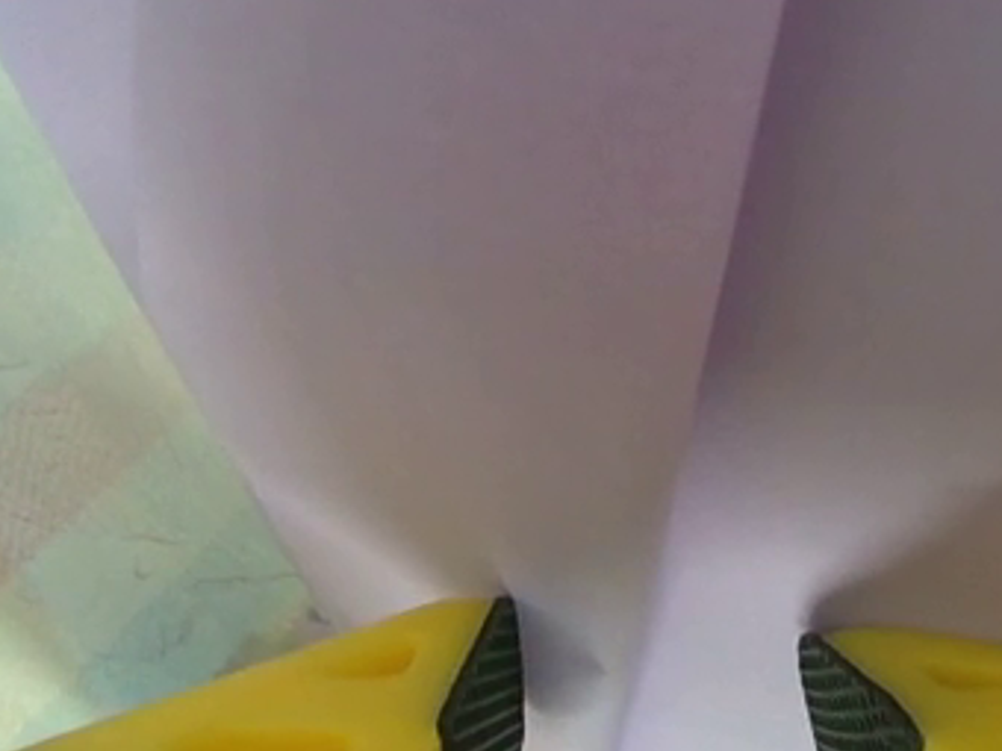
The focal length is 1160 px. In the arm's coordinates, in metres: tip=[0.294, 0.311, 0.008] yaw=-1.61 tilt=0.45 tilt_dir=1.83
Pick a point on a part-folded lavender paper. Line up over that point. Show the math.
Part-folded lavender paper: at (767, 98)
Spot straight below the gripper: (704, 618)
Offset right in the picture ≈ 0.004 m
Offset up in the picture ≈ 0.049 m
Picture right, in the arm's axes = (cos(yaw), sin(yaw)) = (cos(-1.61), sin(-1.61)) = (-0.039, -0.999)
Picture up, in the arm's axes = (-sin(yaw), cos(yaw)) = (0.999, -0.039)
Move = offset right · picture right + offset up · picture up = 0.004 · (-0.039, -0.999) + 0.049 · (0.999, -0.039) = (0.049, -0.006) m
Target = tip + move = (0.294, 0.311) + (0.049, -0.006) = (0.343, 0.305) m
Distance to move = √(0.049² + (-0.006)²) = 0.049 m
Lined up before moving (within 0.02 m)? 0.049 ≥ 0.02, so no
